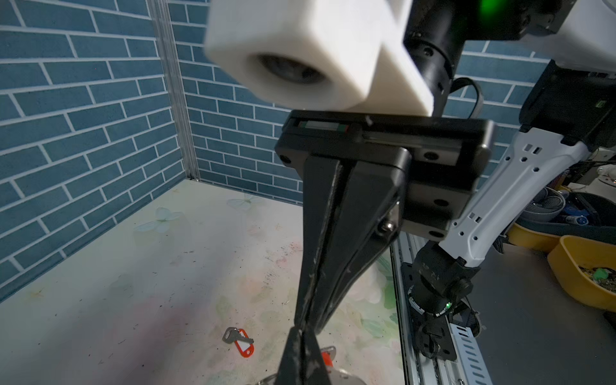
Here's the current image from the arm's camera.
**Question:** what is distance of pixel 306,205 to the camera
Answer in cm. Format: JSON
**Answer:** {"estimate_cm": 10.0}

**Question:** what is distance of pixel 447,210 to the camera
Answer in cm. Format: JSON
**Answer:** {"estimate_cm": 10.3}

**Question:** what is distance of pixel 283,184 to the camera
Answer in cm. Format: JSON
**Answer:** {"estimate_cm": 76.4}

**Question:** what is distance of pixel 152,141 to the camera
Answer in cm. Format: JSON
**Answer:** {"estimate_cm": 64.5}

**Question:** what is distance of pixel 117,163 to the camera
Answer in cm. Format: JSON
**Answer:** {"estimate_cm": 56.0}

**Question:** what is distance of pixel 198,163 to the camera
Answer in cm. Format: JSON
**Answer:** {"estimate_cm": 81.1}

